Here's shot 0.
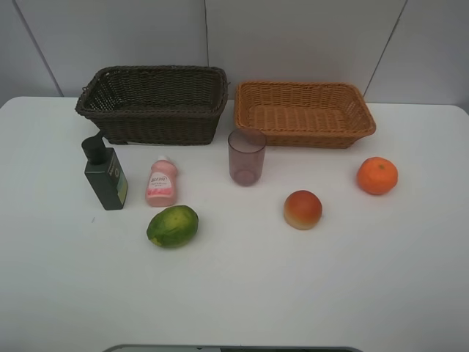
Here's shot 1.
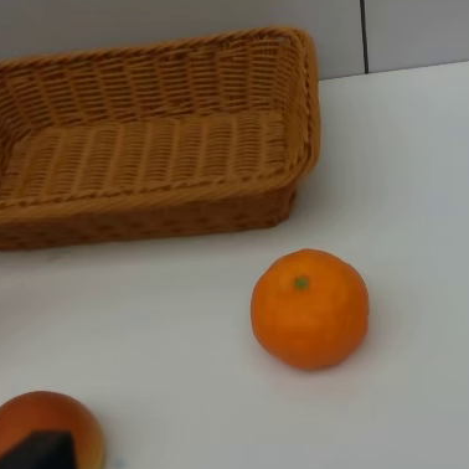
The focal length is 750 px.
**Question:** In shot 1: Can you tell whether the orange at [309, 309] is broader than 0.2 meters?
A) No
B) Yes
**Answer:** A

